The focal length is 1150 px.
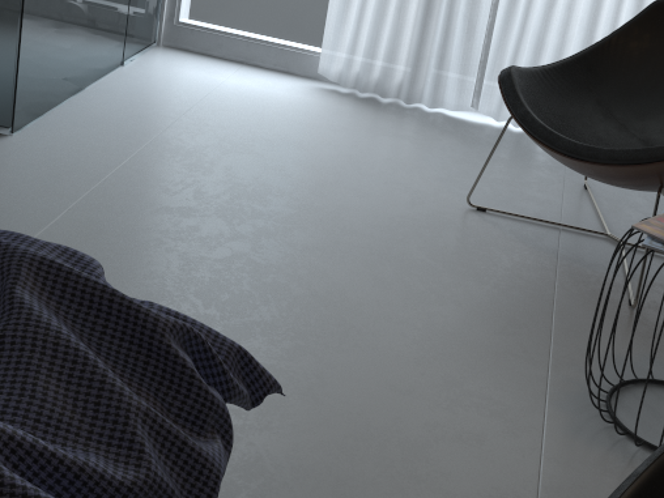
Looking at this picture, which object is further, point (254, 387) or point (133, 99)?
point (133, 99)

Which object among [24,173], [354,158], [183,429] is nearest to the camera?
[183,429]

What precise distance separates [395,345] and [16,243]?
51.7 inches

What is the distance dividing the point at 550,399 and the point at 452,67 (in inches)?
76.9

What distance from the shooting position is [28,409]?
1298 millimetres

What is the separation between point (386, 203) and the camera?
3468mm

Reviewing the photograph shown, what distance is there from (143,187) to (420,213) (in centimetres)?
81

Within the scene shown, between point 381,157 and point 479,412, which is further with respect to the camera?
point 381,157

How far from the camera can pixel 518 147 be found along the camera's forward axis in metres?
4.13

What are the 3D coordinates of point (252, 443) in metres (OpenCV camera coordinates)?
(-0.15, 0.37, 2.30)

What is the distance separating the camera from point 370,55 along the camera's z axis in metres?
4.29

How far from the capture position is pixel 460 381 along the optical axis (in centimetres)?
262

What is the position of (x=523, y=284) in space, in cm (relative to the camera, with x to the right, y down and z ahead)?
(51, 9, 311)

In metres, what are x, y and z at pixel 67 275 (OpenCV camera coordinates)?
(-0.32, 0.03, 1.46)

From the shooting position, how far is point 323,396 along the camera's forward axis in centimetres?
248

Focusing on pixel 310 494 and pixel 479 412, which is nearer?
pixel 310 494

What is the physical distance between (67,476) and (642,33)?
2.79m

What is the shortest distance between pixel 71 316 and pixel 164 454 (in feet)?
0.67

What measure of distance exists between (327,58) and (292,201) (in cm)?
116

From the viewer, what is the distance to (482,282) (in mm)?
3082

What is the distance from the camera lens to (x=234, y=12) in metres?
4.50

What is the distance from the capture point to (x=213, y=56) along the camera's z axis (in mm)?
4535

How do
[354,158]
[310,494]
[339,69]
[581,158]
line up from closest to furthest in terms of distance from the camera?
[310,494]
[581,158]
[354,158]
[339,69]
